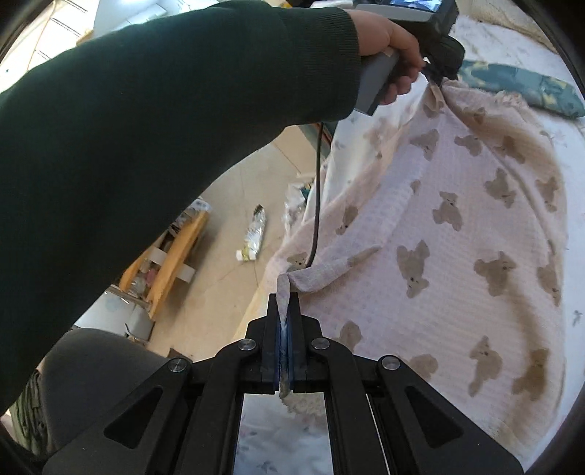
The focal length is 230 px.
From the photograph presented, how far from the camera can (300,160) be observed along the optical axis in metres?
0.788

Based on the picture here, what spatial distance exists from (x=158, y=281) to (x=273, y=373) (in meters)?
1.502

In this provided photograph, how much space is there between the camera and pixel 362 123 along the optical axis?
11.72 inches

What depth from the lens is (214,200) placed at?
163.0 cm

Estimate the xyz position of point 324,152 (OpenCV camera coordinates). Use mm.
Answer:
(70, -156, 359)

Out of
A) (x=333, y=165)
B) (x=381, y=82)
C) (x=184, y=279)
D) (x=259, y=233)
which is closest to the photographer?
(x=381, y=82)

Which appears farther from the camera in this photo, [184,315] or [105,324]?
[105,324]

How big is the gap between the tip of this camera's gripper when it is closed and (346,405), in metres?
0.083

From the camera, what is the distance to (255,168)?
1.475m

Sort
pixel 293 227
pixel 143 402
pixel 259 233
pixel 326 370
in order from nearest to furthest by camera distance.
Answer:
pixel 143 402
pixel 326 370
pixel 293 227
pixel 259 233

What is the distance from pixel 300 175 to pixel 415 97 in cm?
65.0

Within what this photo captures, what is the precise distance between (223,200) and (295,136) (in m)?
0.989

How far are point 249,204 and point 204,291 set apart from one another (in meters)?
0.561

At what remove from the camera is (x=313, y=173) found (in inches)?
33.22

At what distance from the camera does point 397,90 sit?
0.151 m

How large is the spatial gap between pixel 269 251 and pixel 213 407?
954mm

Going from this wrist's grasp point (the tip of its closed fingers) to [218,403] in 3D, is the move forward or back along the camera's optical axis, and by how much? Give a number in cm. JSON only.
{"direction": "back", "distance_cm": 8.0}

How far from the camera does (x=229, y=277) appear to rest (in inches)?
43.20

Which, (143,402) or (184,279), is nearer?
(143,402)

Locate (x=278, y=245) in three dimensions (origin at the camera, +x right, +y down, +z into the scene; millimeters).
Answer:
(-23, 9, 979)

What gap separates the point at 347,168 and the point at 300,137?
1.450ft

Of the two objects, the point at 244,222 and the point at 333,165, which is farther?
the point at 244,222

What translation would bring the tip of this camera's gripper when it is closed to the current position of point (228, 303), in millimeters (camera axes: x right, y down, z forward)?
(-264, 247, 886)

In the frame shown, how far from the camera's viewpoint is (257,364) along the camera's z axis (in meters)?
0.073

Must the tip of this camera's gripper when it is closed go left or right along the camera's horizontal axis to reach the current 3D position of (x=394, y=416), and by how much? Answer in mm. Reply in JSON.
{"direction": "right", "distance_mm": 31}

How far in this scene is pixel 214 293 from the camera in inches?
43.89

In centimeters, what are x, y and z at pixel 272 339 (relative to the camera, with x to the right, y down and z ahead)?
(-0.4, 3.8, 8.4)
